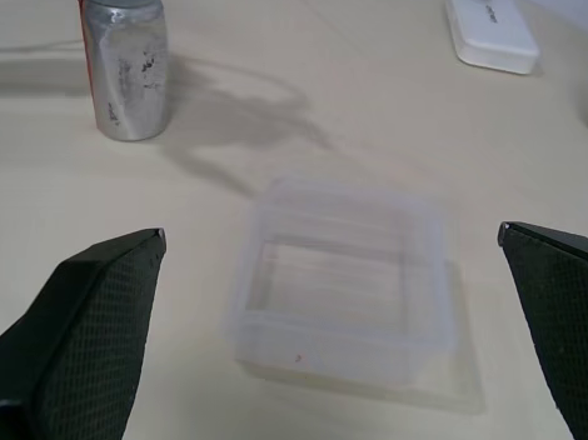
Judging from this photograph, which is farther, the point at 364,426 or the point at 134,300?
the point at 364,426

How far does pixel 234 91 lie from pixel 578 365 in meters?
0.398

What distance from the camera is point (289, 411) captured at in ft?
0.746

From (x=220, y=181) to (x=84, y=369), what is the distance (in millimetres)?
287

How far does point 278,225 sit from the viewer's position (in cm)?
32.2

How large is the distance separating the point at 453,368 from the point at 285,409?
8.9 cm

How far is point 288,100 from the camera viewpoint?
439 mm

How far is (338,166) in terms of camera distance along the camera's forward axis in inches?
14.69

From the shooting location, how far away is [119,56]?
0.309 metres

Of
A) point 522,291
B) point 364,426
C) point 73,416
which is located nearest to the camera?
point 73,416

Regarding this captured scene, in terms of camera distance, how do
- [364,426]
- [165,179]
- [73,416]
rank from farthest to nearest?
[165,179] > [364,426] > [73,416]

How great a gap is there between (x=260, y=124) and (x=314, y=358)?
0.219 m

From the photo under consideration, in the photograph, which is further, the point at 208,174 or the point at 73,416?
the point at 208,174

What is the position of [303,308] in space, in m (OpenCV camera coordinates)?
(0.005, 0.048, 0.276)

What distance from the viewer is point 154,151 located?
36.6cm

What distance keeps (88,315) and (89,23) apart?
0.925ft

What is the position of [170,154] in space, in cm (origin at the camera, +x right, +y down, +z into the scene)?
(-9.1, -4.9, 36.6)

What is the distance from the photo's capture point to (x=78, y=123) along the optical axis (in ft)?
1.241

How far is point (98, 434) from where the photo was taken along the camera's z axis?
0.070 m

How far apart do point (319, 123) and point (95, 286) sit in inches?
14.27

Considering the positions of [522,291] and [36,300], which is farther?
[522,291]

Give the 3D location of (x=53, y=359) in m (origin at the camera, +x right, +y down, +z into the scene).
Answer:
(-0.029, 0.017, 0.060)

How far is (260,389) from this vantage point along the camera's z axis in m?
0.234
